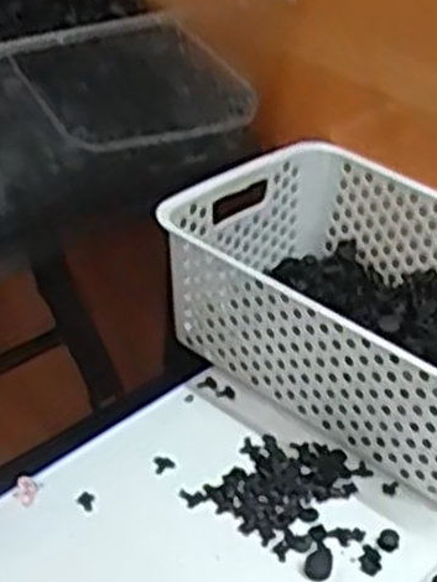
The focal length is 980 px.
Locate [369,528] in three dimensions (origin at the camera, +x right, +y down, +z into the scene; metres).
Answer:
(0.099, 0.155, 0.625)

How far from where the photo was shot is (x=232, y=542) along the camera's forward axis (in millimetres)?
614

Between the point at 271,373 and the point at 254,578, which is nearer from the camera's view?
the point at 254,578

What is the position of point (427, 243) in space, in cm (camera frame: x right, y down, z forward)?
(17.2, -3.9, 79.9)

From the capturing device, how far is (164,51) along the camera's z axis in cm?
86.8

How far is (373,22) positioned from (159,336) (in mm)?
315

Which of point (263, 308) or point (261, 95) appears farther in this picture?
point (261, 95)

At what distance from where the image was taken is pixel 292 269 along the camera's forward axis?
0.86 m

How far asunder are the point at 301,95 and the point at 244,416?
30.6cm

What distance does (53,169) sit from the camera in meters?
0.72

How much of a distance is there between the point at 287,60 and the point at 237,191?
13.1 centimetres

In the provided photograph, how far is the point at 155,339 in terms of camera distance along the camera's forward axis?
2.824ft

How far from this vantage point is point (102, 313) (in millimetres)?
811

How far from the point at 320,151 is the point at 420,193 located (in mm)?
94

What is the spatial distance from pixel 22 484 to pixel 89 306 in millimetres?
198

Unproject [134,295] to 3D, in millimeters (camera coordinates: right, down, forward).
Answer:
(-69, 4, 811)

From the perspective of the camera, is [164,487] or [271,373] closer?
[164,487]

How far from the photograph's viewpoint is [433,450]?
0.63 m

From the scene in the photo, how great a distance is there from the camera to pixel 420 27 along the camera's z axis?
77.6 centimetres

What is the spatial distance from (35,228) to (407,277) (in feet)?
1.01

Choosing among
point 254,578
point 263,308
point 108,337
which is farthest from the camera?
point 108,337

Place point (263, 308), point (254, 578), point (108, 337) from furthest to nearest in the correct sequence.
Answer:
point (108, 337)
point (263, 308)
point (254, 578)

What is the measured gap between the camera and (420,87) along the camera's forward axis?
2.712 feet
